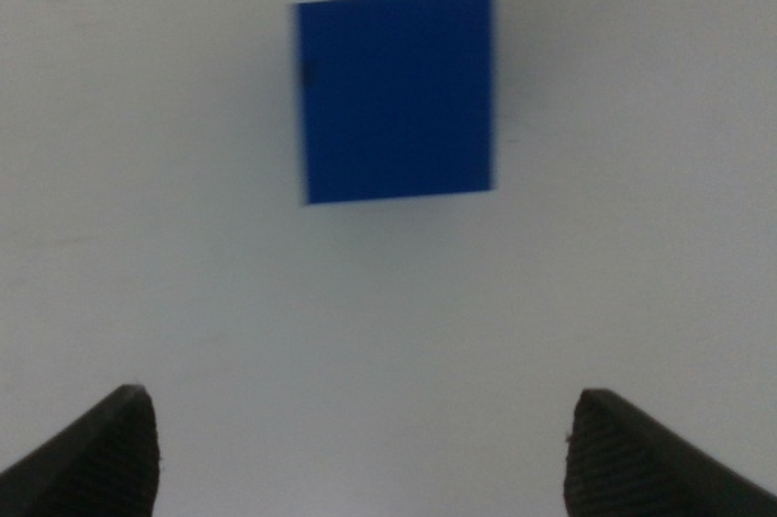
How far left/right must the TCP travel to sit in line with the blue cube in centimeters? right by 1.1
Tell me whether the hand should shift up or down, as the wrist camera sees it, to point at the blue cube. up
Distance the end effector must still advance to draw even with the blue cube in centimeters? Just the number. 7.3
